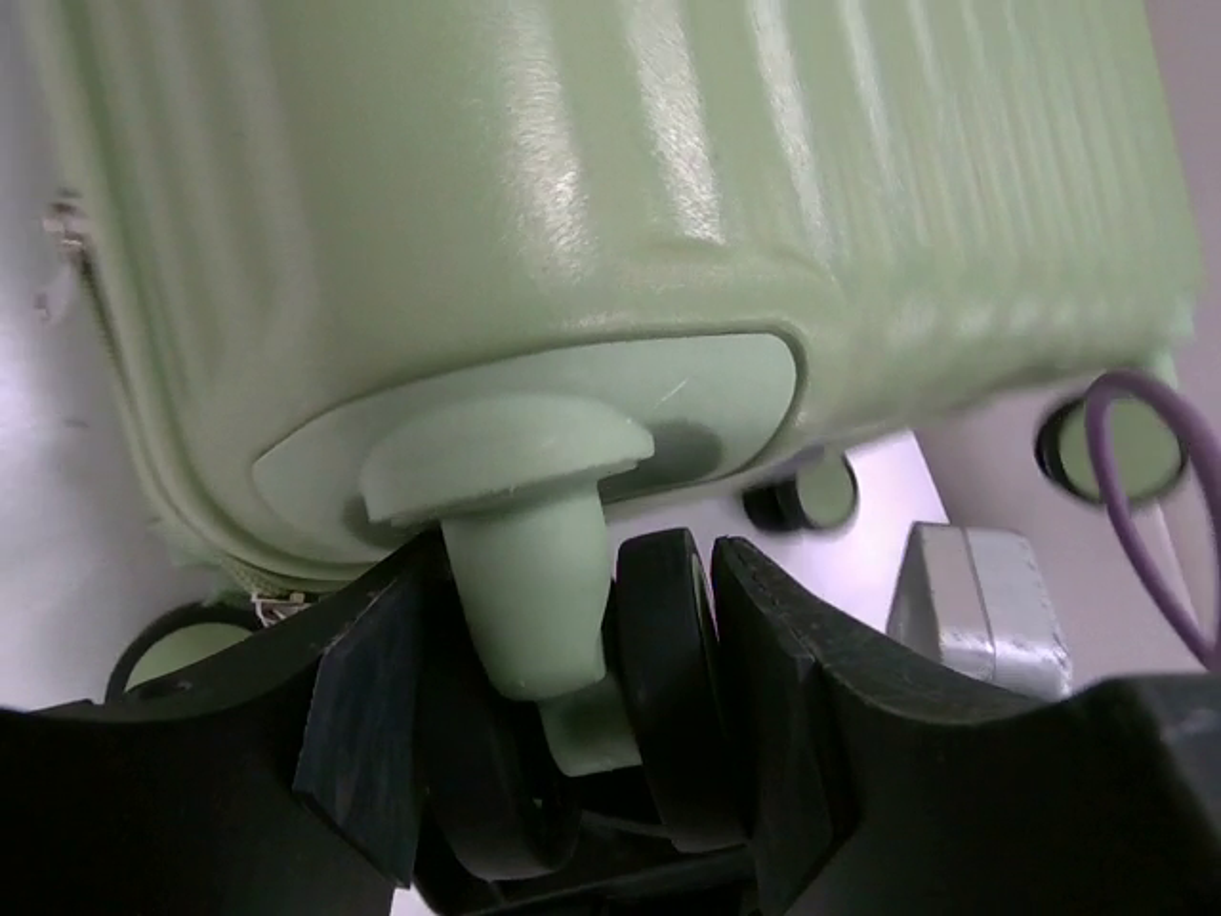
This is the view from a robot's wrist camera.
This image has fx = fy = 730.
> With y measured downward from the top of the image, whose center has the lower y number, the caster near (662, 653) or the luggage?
The luggage
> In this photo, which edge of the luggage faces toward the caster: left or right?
Right
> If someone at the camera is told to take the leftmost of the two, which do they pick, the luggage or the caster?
The luggage
